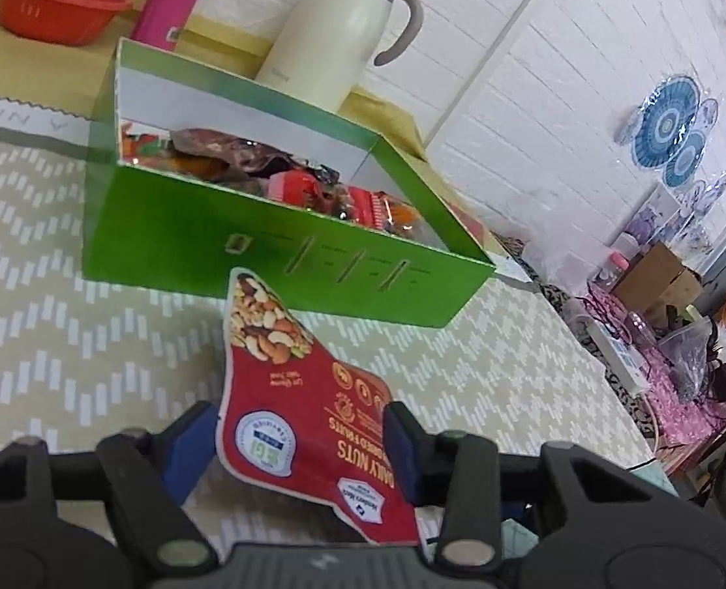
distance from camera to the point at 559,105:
96.8 cm
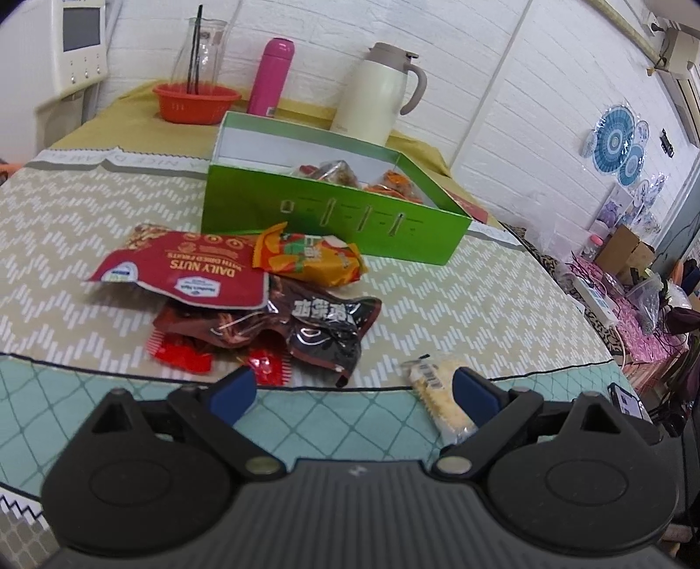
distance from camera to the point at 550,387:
28.4 cm
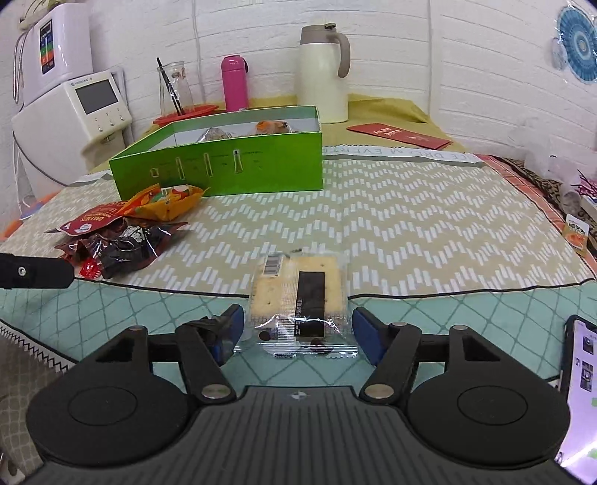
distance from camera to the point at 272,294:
14.7 cm
